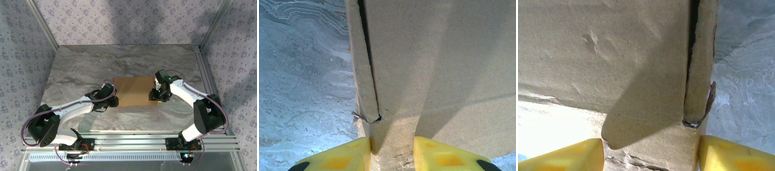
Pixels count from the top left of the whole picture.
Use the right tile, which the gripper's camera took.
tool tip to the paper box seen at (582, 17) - 2.4in
